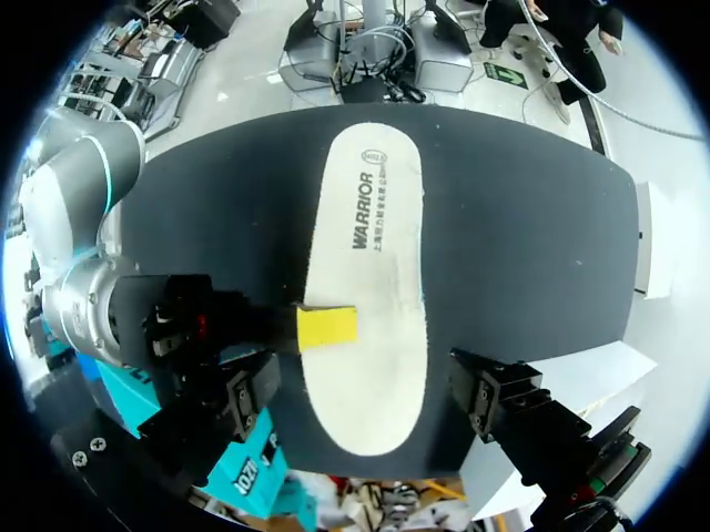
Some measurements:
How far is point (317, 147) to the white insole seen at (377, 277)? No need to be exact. 217 mm
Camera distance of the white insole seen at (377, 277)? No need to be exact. 146 mm
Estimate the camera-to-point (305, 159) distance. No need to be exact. 274 mm
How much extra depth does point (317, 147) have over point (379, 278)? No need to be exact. 125 mm
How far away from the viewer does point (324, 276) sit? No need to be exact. 144 mm
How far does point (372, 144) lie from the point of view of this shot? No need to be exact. 146 mm
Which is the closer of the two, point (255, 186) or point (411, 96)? point (255, 186)
